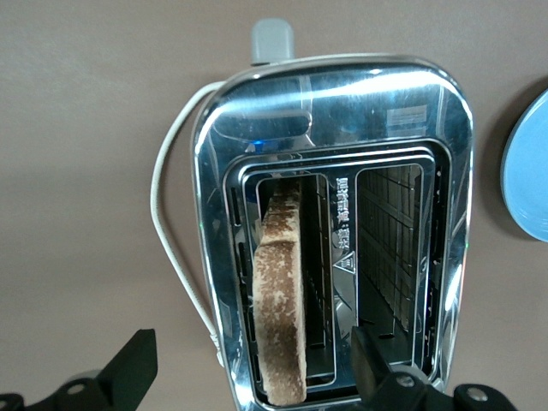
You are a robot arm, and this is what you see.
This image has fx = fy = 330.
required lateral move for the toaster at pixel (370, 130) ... right
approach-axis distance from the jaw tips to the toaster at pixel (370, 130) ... 0.9 cm
